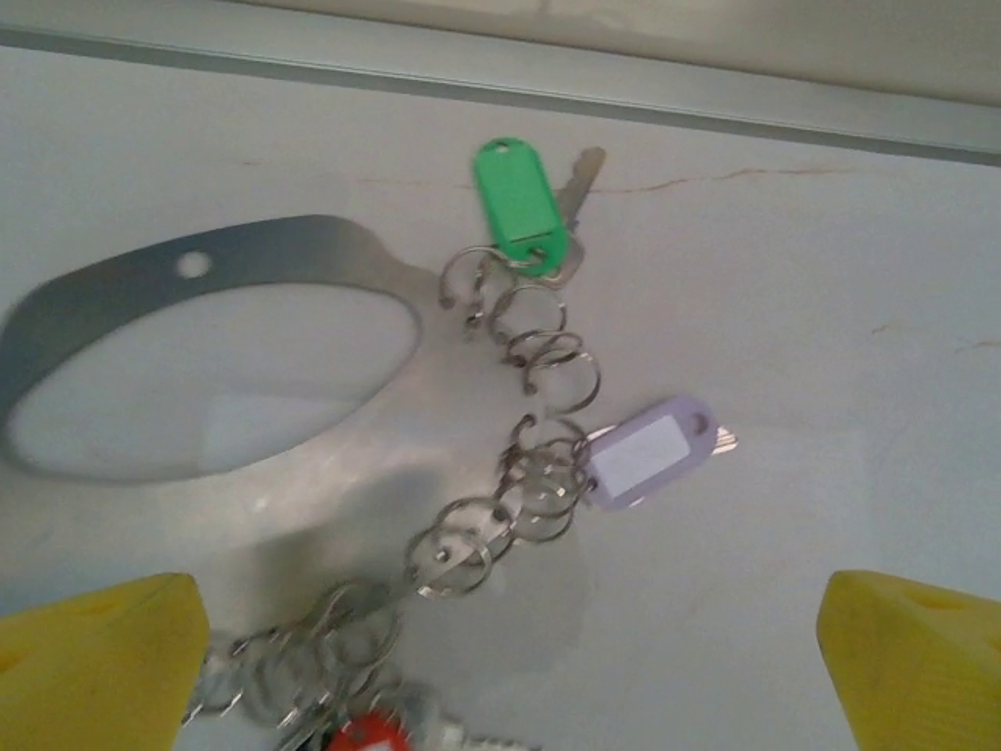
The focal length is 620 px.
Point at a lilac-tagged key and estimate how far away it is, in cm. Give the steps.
Location: (651, 451)
Edges: (596, 480), (711, 413)
Apparent span = √((711 − 596)² + (480 − 413)²) = 133 px
Physical span ≈ 4.3 cm
Distance = focal length × physical span ÷ apparent span = 620 × 4.3 ÷ 133 = 20.0 cm
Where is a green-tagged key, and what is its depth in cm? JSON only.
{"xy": [521, 196], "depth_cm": 19.2}
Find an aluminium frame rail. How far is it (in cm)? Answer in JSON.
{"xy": [626, 88], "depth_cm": 21.1}
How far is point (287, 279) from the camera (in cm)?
18.1
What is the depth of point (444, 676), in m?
0.169
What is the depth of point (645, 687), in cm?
17.7
